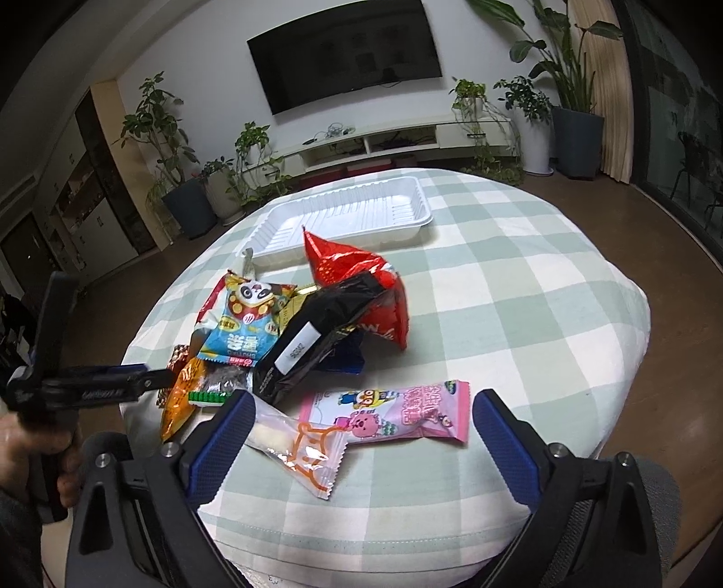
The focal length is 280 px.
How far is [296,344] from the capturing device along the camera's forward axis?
16.8cm

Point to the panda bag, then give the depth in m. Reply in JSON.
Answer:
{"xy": [246, 321], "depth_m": 0.242}

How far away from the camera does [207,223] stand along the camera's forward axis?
2.175 meters

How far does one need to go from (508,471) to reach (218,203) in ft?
8.200

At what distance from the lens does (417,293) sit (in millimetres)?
255

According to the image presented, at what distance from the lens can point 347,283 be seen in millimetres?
170

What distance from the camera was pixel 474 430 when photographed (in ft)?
0.491

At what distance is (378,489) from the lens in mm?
137

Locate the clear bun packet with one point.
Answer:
[298, 443]

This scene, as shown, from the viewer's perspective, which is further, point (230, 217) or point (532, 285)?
point (230, 217)

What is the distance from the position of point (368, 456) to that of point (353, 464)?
0.41 inches

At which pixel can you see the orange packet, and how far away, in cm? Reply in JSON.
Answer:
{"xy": [180, 402], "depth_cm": 20.3}

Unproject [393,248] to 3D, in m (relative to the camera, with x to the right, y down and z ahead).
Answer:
(0.037, -0.078, 0.323)

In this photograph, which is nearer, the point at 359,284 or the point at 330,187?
the point at 359,284

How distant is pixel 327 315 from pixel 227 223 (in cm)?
243.6

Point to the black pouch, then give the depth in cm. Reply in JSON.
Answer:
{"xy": [316, 334], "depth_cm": 16.5}

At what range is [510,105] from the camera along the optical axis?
1309 millimetres

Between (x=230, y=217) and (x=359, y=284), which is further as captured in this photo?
(x=230, y=217)

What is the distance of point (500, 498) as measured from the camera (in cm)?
11.3

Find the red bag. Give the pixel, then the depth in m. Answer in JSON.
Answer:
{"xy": [340, 260], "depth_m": 0.204}

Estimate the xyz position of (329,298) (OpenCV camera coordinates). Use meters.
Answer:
(-0.020, -0.009, 0.162)

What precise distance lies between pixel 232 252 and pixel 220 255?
31mm

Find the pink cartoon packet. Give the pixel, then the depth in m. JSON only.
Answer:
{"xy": [398, 412], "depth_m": 0.156}
